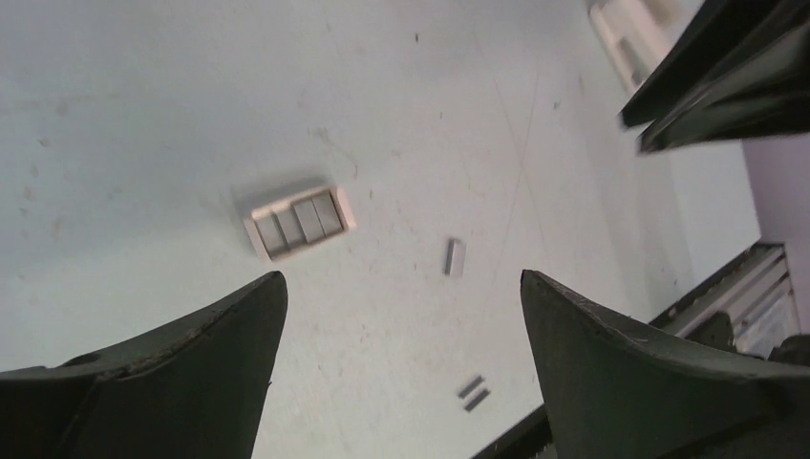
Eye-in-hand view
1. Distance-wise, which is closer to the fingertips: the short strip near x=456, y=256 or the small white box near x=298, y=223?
the small white box
